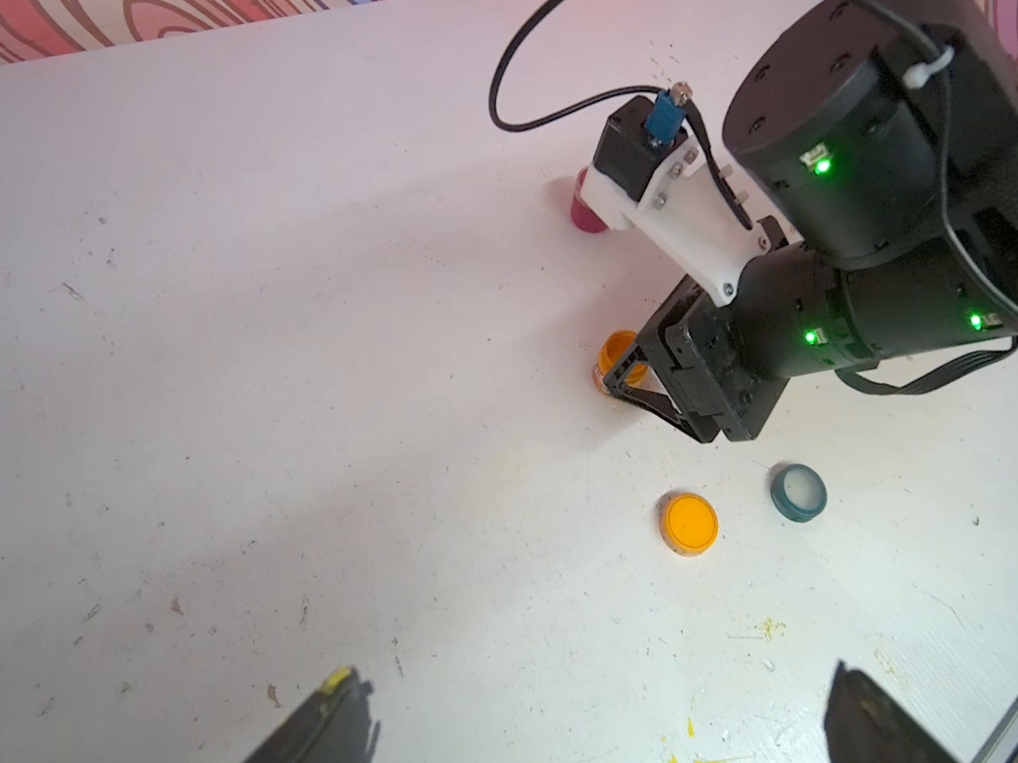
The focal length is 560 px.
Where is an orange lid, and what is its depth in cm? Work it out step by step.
Location: (686, 515)
Endpoints: (667, 502), (710, 545)
Span in pixels = √((710 − 667)² + (545 − 502)²) = 61 px
Real span ≈ 3.4 cm
Distance = focal length × real span ÷ span in pixels = 560 × 3.4 ÷ 61 = 31.2 cm
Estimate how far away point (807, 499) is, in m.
0.357
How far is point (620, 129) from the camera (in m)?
0.249
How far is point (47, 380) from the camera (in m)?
0.306
